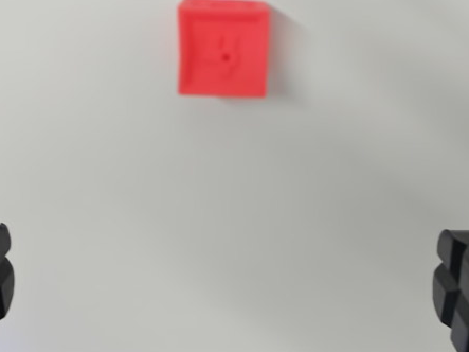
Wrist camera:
Input: Need depth of the red cube from the camera.
Output: 315 millimetres.
Input: need width of the red cube
Output: 52 millimetres.
